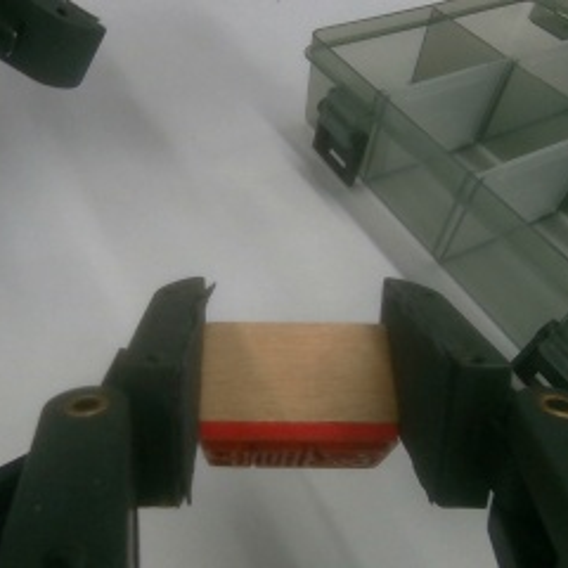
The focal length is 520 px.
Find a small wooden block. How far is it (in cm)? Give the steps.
Pixel: (297, 370)
Edge pixels: (298, 323), (298, 467)
Span in pixels = 467 − 323 = 144 px
True span ≈ 2.4 cm
Distance = focal length × true span ÷ span in pixels = 520 × 2.4 ÷ 144 = 8.7 cm
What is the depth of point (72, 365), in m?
0.162
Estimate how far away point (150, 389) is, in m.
0.067
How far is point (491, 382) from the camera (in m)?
0.065
